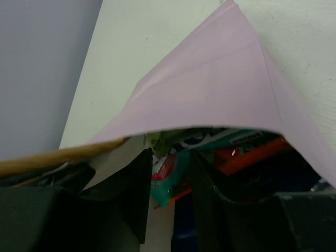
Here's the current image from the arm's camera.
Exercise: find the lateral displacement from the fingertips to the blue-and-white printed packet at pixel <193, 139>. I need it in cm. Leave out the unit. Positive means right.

1.8

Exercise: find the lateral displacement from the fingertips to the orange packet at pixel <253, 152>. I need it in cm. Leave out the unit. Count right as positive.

5.6

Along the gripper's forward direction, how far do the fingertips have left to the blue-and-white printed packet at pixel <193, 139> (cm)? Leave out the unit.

1.4

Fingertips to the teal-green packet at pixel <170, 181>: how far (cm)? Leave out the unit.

3.5

